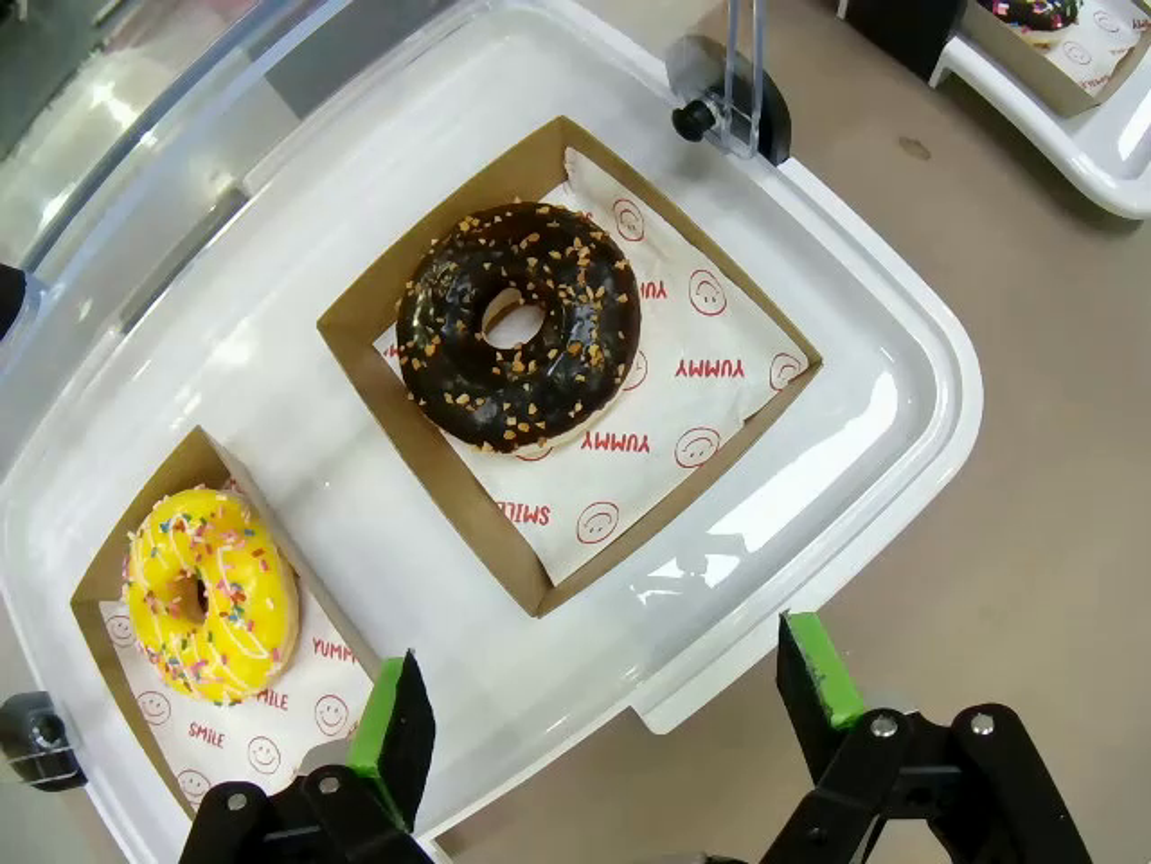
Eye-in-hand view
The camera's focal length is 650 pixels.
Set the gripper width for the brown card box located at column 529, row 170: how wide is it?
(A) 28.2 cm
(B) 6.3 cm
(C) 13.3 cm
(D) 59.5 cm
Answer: C
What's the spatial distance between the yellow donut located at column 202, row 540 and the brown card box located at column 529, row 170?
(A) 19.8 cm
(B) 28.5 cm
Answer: A
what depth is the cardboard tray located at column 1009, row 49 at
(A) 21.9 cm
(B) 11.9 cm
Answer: A
